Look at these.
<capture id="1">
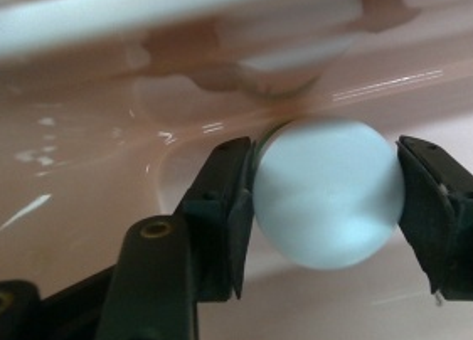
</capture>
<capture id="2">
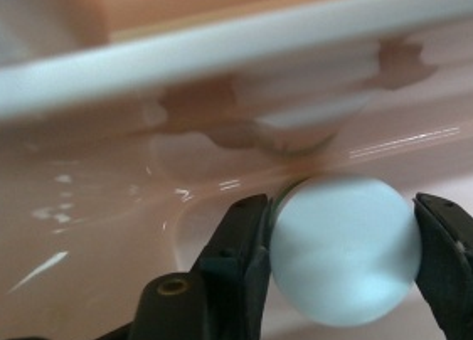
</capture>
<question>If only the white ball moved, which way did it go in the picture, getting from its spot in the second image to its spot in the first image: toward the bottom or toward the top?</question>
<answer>Toward the top</answer>
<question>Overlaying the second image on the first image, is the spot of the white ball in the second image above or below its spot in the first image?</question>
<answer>Below</answer>
